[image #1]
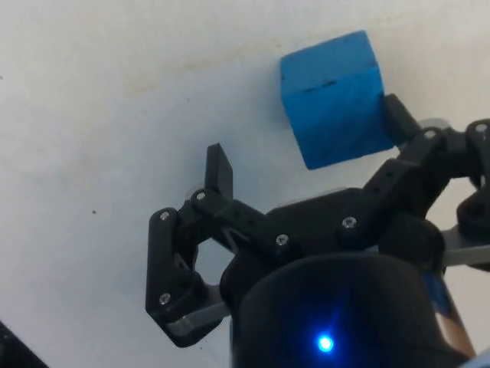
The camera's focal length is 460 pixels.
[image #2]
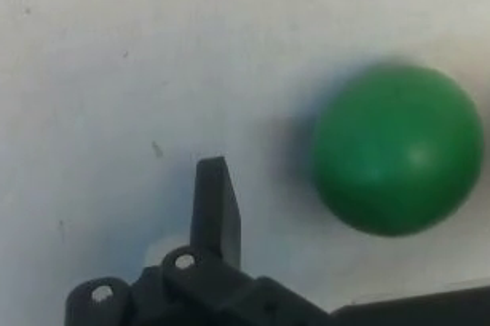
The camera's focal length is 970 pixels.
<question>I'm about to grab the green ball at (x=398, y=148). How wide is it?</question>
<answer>The true width of the green ball at (x=398, y=148) is 1.7 in.</answer>
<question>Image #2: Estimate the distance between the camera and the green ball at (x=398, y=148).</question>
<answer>The green ball at (x=398, y=148) lies at roughly 9.0 in from the camera.</answer>
